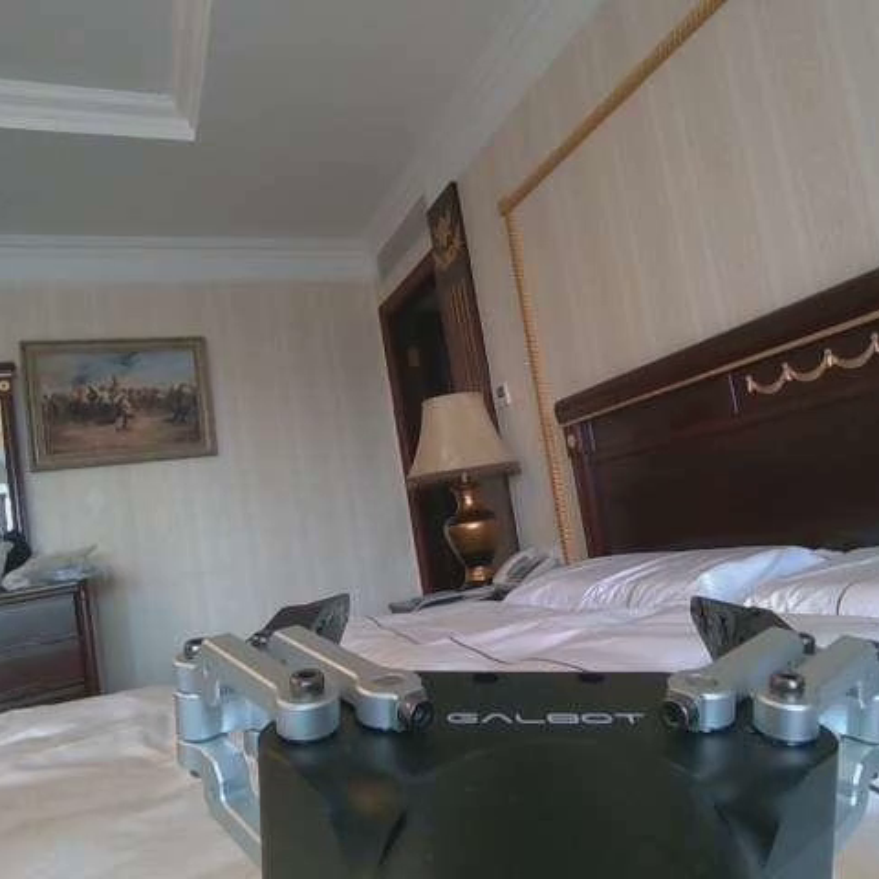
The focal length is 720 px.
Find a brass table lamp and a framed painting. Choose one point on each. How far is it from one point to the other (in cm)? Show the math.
Brass table lamp: pixel (460, 447), depth ≈ 263.6 cm
Framed painting: pixel (110, 401), depth ≈ 344.7 cm
Offset in the image plane ≈ 173.1 cm
Depth offset = 344.7 - 263.6 = 81.1 cm
Distance = √(offset in the image plane² + depth offset²) = √(173.1² + 81.1²) = 191.2 cm
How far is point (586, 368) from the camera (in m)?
2.343
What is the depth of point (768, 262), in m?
1.649
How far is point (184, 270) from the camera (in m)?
3.700
